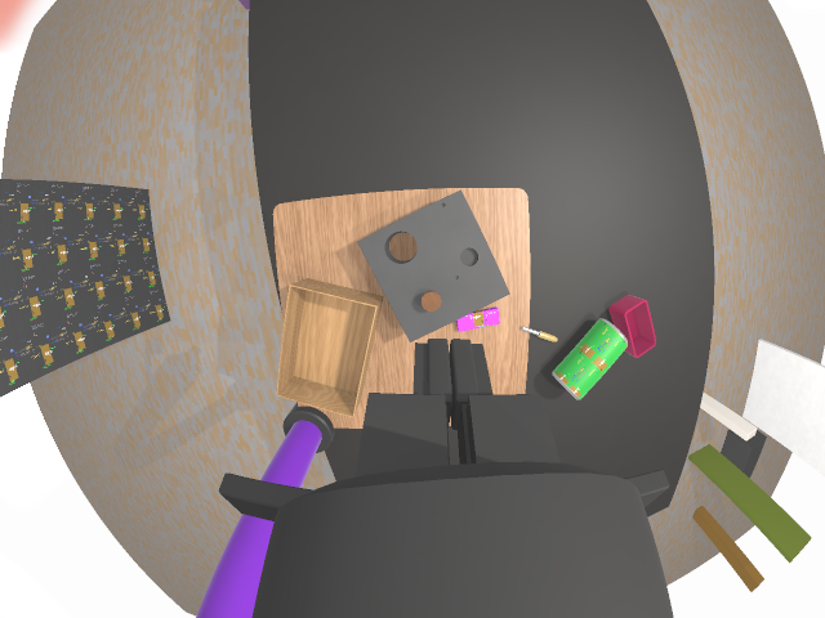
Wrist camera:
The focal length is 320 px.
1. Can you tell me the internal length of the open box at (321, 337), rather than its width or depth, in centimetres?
Roughly 16.3 centimeters.
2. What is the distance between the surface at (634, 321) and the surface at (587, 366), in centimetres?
Roughly 14.9 centimeters.
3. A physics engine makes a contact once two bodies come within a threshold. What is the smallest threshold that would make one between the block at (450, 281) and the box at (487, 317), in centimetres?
Roughly 0.8 centimeters.
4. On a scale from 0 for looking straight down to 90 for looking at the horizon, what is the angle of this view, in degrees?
Roughly 12 deg.
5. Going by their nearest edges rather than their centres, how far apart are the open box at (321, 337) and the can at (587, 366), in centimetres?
Roughly 28.3 centimeters.
